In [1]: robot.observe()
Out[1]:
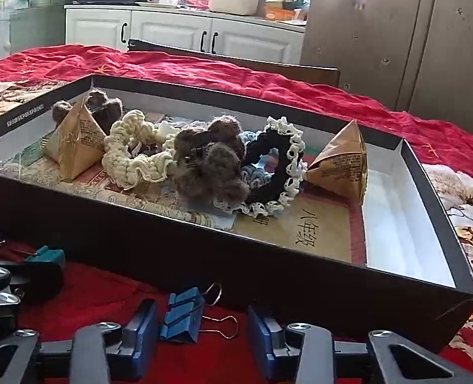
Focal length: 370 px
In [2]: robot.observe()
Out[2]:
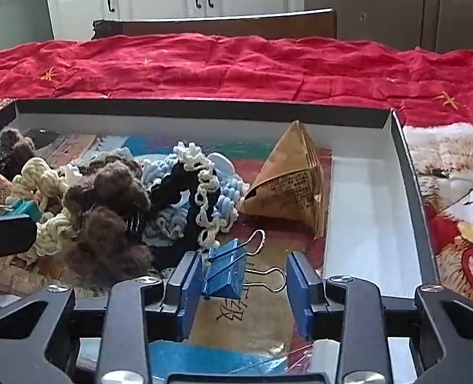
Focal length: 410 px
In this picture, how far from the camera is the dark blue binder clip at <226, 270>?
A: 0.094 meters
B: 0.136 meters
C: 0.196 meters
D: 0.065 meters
B: 0.136 meters
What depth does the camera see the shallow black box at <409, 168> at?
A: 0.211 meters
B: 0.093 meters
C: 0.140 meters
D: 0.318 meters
A: 0.211 meters
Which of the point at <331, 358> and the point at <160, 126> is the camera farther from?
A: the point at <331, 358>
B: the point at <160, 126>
B: the point at <160, 126>
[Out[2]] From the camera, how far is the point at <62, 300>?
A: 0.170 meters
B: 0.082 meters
B: 0.082 meters
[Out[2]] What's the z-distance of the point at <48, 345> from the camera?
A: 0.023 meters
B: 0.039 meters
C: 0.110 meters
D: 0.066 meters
D: 0.066 meters
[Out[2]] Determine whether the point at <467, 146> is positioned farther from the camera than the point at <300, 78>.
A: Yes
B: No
B: No
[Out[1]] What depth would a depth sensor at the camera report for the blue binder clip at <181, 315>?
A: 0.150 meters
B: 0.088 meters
A: 0.150 meters
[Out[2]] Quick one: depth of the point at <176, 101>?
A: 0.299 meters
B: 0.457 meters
A: 0.299 meters
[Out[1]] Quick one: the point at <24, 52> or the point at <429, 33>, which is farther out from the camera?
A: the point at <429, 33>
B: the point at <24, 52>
A: the point at <429, 33>
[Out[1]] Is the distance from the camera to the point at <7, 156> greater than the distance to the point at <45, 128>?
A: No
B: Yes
A: No
